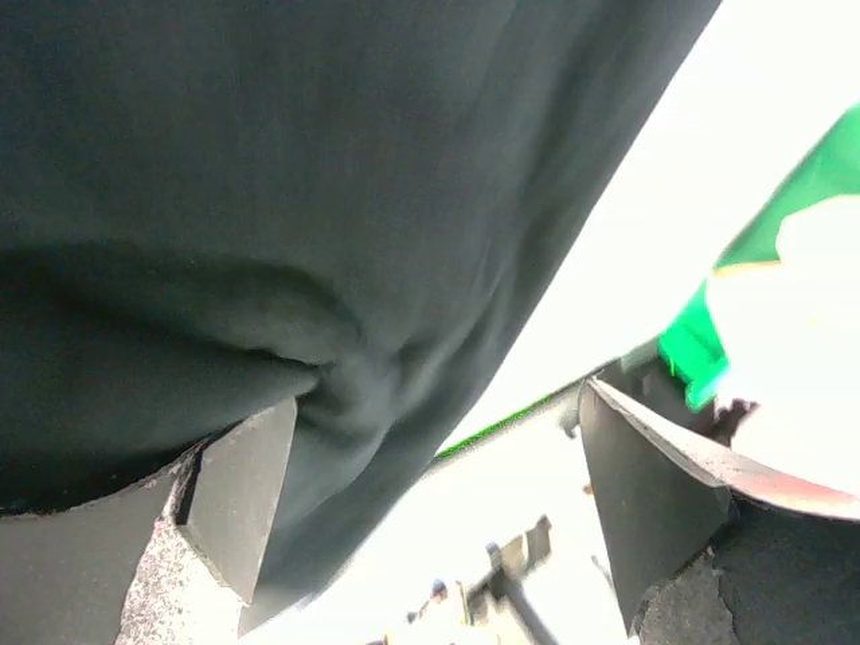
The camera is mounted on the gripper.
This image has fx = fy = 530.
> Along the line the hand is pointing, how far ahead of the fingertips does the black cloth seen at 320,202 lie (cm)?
0.7 centimetres.
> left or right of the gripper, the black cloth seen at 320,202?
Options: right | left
left
